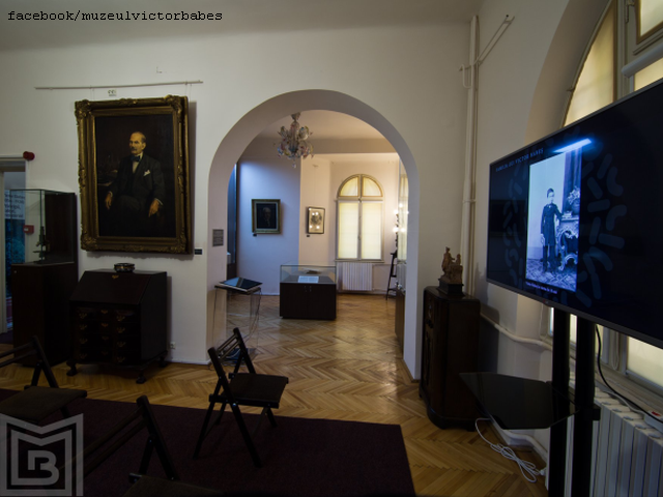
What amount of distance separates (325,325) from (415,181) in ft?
11.2

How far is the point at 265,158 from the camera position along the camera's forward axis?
8.57 m

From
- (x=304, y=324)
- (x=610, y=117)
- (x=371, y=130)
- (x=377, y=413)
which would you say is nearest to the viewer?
(x=610, y=117)

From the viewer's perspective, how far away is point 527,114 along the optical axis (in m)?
2.34

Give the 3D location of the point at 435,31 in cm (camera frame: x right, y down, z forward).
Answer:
(117, -244, 352)

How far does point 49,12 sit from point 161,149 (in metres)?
1.79

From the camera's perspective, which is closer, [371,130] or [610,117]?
[610,117]

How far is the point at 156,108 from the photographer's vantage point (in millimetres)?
3824

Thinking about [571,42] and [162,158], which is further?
[162,158]

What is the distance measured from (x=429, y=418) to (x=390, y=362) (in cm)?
131

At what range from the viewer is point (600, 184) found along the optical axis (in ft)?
3.58

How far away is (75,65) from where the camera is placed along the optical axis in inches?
162

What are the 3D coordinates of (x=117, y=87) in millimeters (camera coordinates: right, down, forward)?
(-2759, -2078, 4035)

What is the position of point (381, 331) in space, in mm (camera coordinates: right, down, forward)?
(907, 1506, 5648)

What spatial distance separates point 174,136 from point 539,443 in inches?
186

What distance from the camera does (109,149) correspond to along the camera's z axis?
13.0 feet

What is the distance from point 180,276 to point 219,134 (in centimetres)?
187

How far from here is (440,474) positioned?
223 centimetres

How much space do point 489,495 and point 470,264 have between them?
1.97m

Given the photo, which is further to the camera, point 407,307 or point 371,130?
point 371,130

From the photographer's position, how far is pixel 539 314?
7.90 feet

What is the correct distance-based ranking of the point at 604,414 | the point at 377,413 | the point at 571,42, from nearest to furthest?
the point at 604,414
the point at 571,42
the point at 377,413

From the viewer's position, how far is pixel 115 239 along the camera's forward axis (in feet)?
13.3
